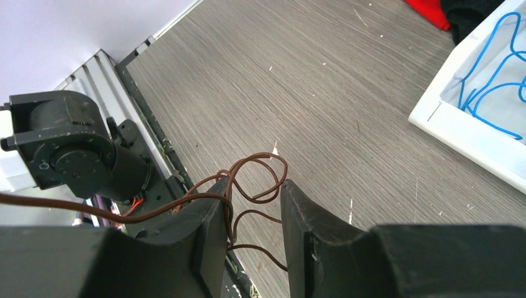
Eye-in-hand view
1. Robot, how far forward along the gripper's pointing direction is the white bin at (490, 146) from your fingertips?
50mm.
2. What lateral correction lines the TCP up with the white bin?
178mm to the right.
